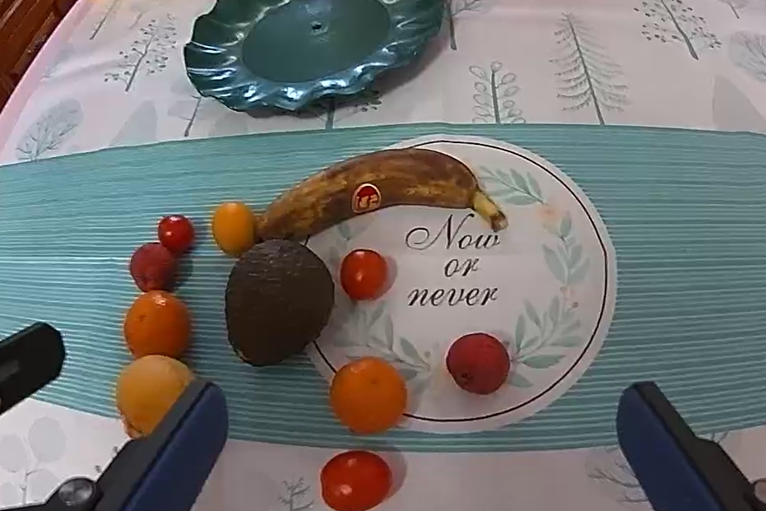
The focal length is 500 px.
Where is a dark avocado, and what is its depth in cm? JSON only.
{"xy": [277, 302], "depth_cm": 24.7}
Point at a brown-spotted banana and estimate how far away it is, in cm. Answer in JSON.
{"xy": [387, 190], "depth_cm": 31.2}
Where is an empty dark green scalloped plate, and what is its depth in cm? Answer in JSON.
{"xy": [318, 38], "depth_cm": 42.2}
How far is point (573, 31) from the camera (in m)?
0.415
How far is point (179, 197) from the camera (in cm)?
35.3
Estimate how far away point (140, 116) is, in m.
0.405
